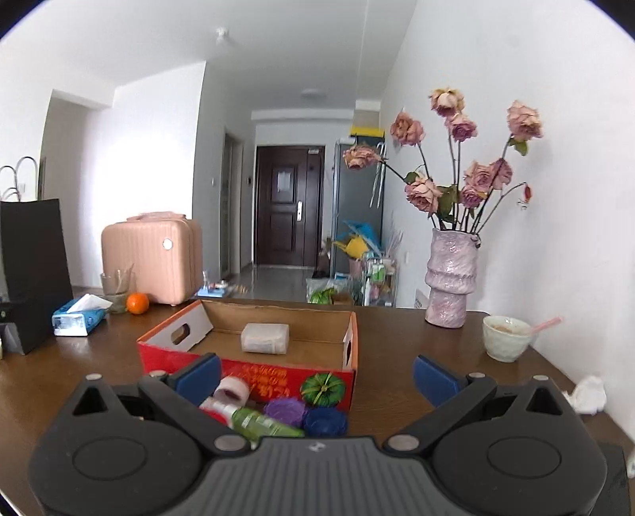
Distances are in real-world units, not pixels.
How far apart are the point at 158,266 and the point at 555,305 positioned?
0.96 meters

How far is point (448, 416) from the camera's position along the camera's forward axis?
6.5 cm

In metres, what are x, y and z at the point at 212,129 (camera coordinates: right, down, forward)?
(-1.223, -1.804, 2.886)

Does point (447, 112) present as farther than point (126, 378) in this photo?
Yes

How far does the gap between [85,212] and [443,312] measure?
13.006ft

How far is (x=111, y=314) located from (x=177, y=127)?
8.890 feet

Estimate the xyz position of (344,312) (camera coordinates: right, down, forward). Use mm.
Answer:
(50, 50, 572)

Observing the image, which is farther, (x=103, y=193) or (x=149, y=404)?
(x=103, y=193)

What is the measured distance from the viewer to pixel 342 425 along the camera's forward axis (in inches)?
12.66

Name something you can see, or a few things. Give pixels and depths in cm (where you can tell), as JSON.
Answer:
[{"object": "glass", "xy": [116, 292]}, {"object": "green bottle", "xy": [260, 423], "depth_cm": 30.6}, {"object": "crumpled tissue", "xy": [589, 397]}, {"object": "black bag", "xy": [32, 262]}, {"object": "red box", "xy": [278, 379], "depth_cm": 36.8}, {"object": "tissue pack", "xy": [77, 318], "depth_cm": 49.1}]

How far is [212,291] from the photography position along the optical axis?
3119 millimetres

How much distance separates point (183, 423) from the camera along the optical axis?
2.38 inches

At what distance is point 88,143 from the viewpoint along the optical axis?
2526 mm

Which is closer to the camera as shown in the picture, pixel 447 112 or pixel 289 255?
pixel 447 112

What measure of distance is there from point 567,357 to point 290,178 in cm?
478.3

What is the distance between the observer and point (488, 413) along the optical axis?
75 mm

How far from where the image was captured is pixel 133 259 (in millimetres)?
695

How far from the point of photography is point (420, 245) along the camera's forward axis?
5.505ft
